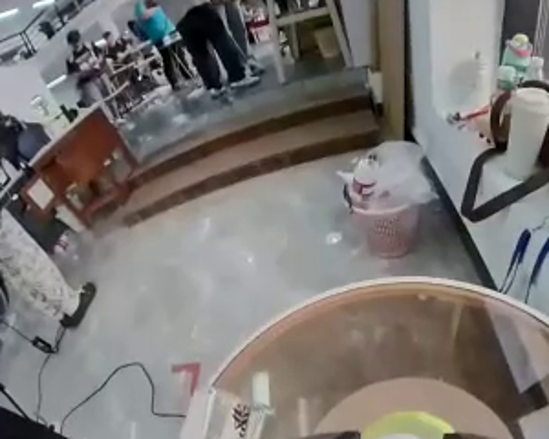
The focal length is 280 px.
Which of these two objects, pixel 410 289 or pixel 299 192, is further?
pixel 299 192

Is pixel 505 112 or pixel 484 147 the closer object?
pixel 505 112

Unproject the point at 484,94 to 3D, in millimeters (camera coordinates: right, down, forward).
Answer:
(639, -480, 760)

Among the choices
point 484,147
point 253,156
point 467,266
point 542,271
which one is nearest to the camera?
point 542,271

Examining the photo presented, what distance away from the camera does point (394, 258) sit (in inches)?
35.48

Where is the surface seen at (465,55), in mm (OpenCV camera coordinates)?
(538, -580, 737)

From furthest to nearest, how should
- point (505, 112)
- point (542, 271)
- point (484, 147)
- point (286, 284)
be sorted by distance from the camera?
point (286, 284) > point (484, 147) > point (505, 112) > point (542, 271)

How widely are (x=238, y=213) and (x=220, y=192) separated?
0.956 ft

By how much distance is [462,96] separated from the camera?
31.57 inches

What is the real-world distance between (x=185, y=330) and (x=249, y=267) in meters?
0.347

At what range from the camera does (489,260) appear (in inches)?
22.44

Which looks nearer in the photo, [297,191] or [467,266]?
[467,266]

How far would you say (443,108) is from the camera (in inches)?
32.12

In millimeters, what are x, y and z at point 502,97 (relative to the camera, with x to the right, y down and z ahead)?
(471, -323, 493)

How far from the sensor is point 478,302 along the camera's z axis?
27.8 centimetres

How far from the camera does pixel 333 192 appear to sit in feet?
4.333

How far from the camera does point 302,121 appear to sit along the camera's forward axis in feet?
5.939

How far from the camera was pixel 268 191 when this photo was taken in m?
1.541

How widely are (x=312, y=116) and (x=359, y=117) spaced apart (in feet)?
0.989

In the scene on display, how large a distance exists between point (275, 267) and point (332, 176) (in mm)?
590

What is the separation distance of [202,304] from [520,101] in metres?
1.195

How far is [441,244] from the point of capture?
2.834 ft

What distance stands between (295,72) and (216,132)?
0.853m
